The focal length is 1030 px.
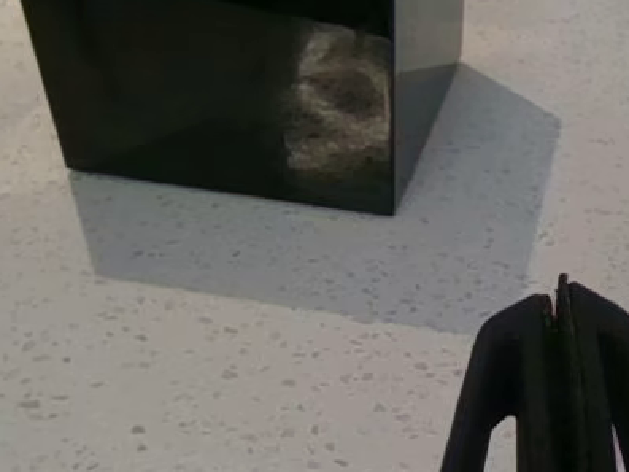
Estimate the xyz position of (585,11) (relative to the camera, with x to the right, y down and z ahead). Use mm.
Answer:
(134, -110, 508)

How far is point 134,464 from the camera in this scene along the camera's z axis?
0.29m

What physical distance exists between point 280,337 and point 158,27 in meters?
0.11

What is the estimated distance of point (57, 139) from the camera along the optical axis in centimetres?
43.2

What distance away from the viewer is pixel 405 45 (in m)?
0.35

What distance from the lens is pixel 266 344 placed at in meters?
0.33

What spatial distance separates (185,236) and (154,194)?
29 mm

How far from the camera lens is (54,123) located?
0.40 metres

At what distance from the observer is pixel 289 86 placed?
1.174 ft

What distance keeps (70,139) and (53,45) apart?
38 mm

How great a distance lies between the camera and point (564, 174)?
39.7 cm

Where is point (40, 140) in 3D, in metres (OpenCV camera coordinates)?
(-0.105, -0.036, 0.432)

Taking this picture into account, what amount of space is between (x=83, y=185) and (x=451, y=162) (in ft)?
0.46

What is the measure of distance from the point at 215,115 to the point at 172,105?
1.6 centimetres

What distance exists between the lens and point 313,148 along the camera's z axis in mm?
369

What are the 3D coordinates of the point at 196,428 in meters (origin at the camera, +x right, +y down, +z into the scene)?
(-0.033, 0.056, 0.303)

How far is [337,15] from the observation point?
0.34 m

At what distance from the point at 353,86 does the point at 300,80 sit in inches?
0.70
